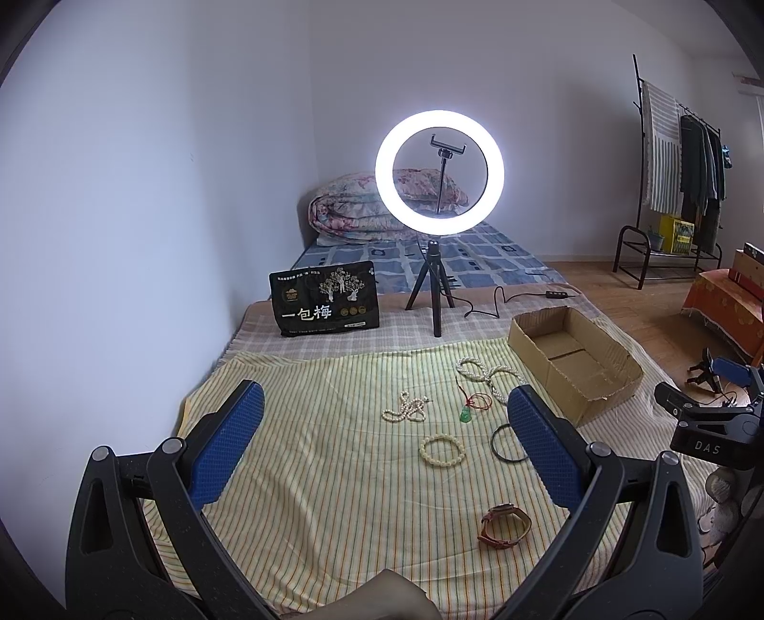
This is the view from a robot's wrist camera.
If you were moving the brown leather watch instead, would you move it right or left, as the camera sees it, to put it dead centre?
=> left
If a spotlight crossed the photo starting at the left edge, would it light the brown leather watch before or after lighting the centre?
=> after
